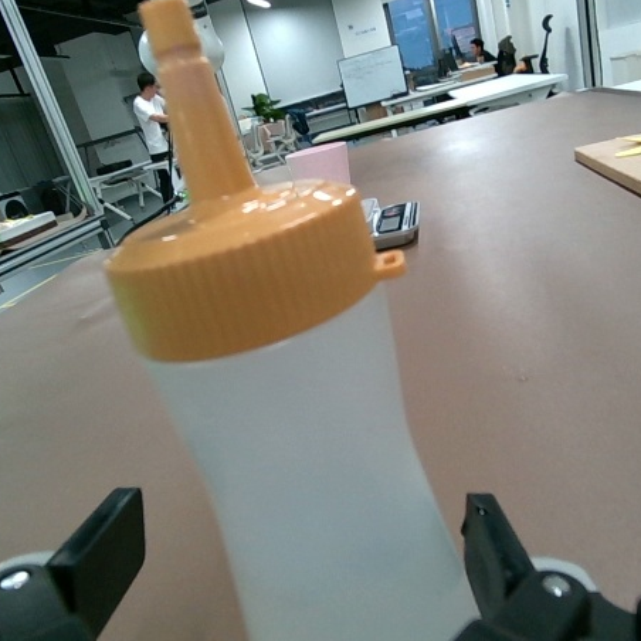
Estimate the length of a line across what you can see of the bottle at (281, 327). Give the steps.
Actual span ≈ 4.6 cm
Edge pixels: (153, 378), (382, 287)
Span in pixels = √((382 - 153)² + (378 - 287)²) = 246 px
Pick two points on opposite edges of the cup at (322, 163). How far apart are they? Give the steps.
Actual span ≈ 7.3 cm
Edge pixels: (287, 163), (348, 163)
Span in pixels = 348 - 287 = 61 px
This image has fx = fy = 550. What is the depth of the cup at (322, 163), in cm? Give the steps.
Depth = focal length · actual span / span in pixels = 550 · 7.3 / 61 = 65.8 cm
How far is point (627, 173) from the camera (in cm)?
62.3
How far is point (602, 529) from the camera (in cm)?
20.7
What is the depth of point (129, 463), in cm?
34.2
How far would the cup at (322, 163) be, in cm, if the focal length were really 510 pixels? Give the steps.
Depth = focal length · actual span / span in pixels = 510 · 7.3 / 61 = 61.0 cm
